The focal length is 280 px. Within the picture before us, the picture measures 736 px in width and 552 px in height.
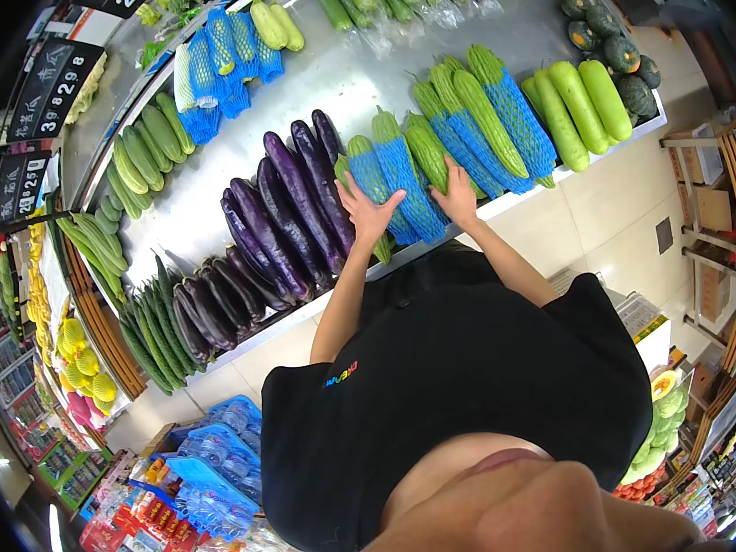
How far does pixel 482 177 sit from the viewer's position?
57.3 cm

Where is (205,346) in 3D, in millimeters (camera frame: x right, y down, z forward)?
(-434, 182, 648)

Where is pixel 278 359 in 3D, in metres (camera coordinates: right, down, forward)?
(-0.574, 0.524, 1.680)

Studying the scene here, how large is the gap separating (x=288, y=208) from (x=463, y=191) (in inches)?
14.70

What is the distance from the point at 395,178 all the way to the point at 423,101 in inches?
8.54

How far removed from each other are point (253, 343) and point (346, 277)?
486 millimetres

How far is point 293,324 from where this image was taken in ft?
2.446

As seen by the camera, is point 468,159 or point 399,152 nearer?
point 399,152

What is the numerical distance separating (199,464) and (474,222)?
2.151 m

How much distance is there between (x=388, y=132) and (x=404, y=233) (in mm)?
211

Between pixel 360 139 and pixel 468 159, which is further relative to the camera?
pixel 468 159

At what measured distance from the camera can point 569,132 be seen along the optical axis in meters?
0.448

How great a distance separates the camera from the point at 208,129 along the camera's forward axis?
589mm

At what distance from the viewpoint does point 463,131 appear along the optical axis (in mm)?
514

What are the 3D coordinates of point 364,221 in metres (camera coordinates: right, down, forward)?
(-0.008, -0.104, 0.530)

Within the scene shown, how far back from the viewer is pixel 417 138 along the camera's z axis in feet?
1.718

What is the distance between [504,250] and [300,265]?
448mm

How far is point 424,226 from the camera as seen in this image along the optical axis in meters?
0.551

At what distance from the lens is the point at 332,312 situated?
46.7 cm

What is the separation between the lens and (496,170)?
528 millimetres
